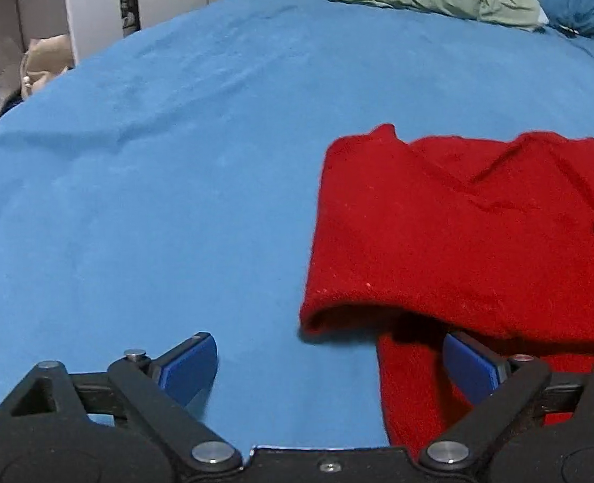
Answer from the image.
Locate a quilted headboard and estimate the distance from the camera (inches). not visible
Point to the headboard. headboard not found
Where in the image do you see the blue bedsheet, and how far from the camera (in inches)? x=148, y=154, 10.9in
